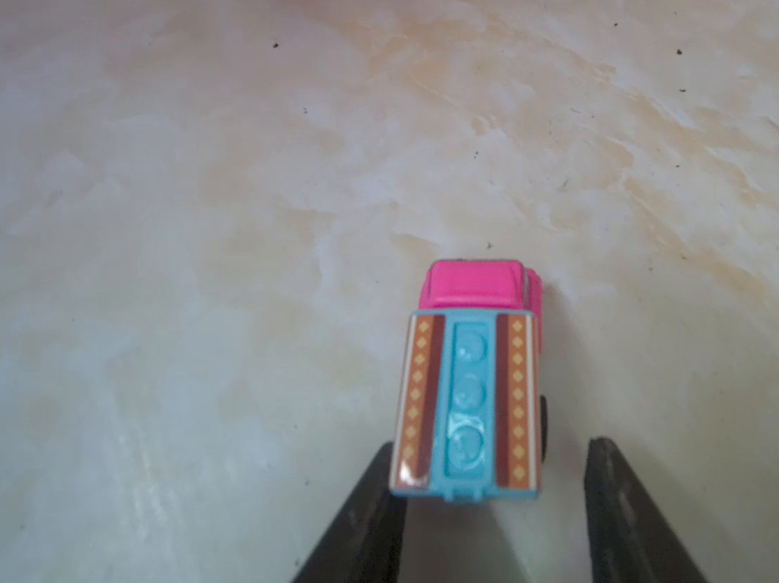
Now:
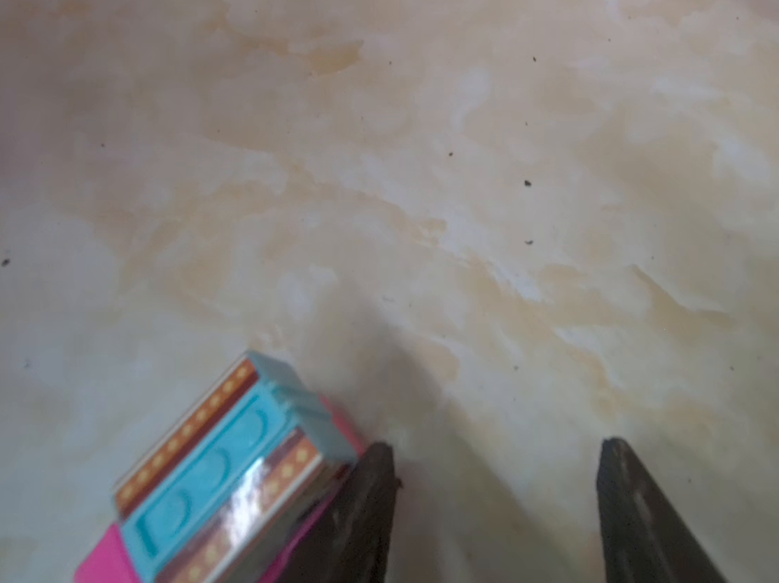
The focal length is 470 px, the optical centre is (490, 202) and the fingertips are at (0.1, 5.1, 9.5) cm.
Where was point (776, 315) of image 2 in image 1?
out of view
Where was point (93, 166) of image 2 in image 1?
out of view
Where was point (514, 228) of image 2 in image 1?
[670, 79]
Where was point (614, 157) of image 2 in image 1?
[747, 45]
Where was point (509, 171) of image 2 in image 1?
[663, 42]
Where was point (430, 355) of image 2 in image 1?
[611, 149]
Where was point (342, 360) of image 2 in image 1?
[544, 143]
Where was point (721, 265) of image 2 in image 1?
out of view
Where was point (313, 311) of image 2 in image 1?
[518, 109]
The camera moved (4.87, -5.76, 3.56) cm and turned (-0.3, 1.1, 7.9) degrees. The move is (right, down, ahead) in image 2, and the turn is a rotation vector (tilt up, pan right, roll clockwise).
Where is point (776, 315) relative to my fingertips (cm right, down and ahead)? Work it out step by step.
In image 1: out of view, so can't triangulate
Estimated depth ≈ 12.3 cm
Right of the camera ≈ 7.5 cm
Down from the camera ≈ 2.8 cm
Offset = (right, down, depth) - fingertips = (7.5, 2.8, 12.3) - (0.1, 5.1, 9.5) = (7.4, -2.3, 2.8) cm
If I closed now, would that point be between the fingertips? no
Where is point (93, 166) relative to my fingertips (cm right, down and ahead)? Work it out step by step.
In image 1: out of view, so can't triangulate
Estimated depth ≈ 14.7 cm
Right of the camera ≈ -12.5 cm
Down from the camera ≈ -1.0 cm
Offset = (right, down, depth) - fingertips = (-12.5, -1.0, 14.7) - (0.1, 5.1, 9.5) = (-12.6, -6.1, 5.2) cm
If I closed now, would that point be between the fingertips? no
